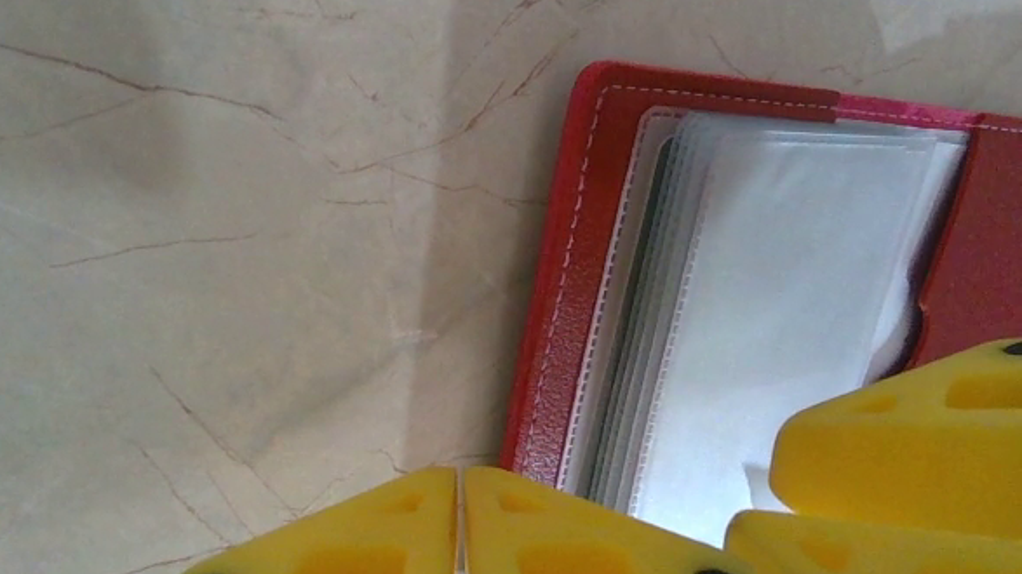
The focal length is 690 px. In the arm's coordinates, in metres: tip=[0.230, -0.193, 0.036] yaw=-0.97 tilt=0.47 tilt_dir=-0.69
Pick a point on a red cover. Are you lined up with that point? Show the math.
Red cover: pixel (970, 301)
Going straight down, the gripper lands at: (403, 424)
Gap right in the image: about 0.134 m
Gap up in the image: about 0.001 m
Image right, in the arm's axes = (cos(yaw), sin(yaw)) = (cos(-0.97), sin(-0.97)) = (0.565, -0.825)
Image up, in the arm's axes = (-sin(yaw), cos(yaw)) = (0.825, 0.565)
Move = gap right * image right + gap up * image up = 0.134 * (0.565, -0.825) + 0.001 * (0.825, 0.565) = (0.077, -0.110) m
New position = tip + move = (0.230, -0.193) + (0.077, -0.110) = (0.307, -0.303) m
Distance to move = sqrt(0.077^2 + (-0.110)^2) = 0.134 m
Lined up (within 0.02 m)? 0.134 >= 0.02, so no
